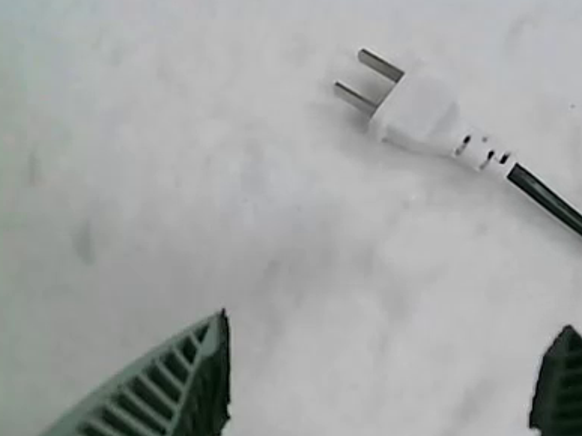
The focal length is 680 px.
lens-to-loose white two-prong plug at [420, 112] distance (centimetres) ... 16.6
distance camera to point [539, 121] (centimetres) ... 17.5
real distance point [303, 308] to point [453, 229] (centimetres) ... 4.1
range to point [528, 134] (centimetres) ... 17.4
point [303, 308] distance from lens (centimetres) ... 16.4
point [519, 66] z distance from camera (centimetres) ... 17.8
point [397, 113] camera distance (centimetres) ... 16.5
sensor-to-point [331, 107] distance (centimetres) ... 17.4
